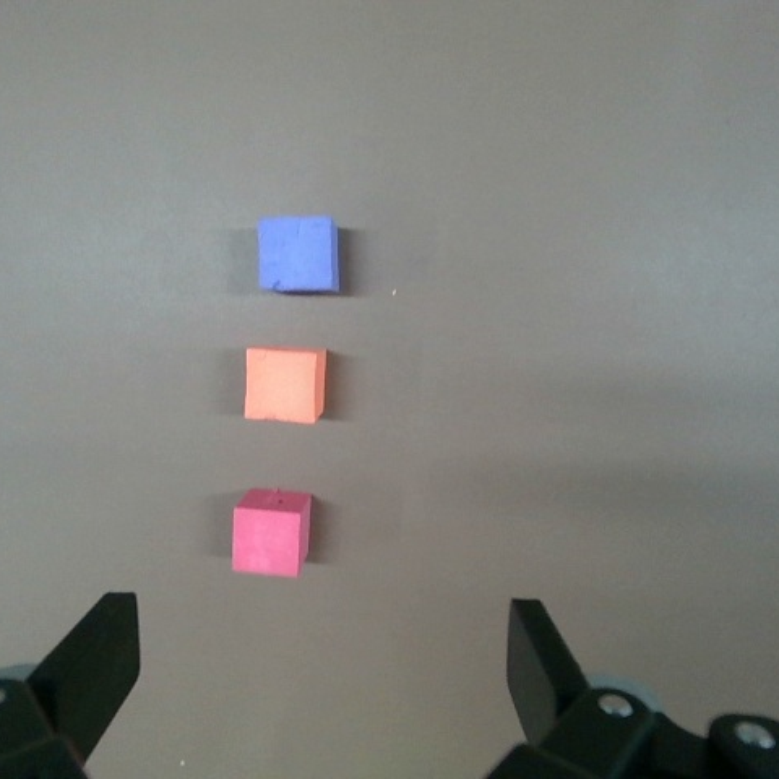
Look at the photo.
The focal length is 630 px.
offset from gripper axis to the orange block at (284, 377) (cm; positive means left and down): 5.7, -4.6
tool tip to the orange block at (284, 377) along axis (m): 0.372
